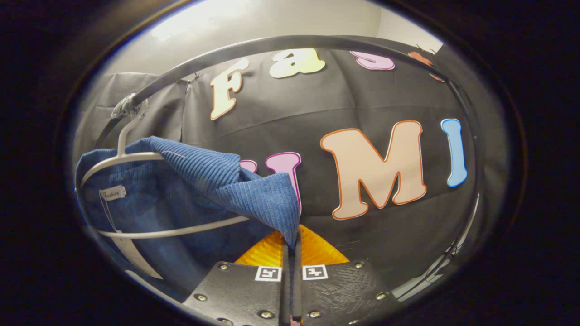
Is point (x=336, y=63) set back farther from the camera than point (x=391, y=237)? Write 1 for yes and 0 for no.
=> 1
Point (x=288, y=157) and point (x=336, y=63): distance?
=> 47.5 centimeters
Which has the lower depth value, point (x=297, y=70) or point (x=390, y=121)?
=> Point (x=390, y=121)
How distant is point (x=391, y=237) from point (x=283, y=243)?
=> 47.6 centimeters
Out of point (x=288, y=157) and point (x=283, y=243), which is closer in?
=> Point (x=283, y=243)
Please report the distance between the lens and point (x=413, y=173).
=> 33.4 centimeters
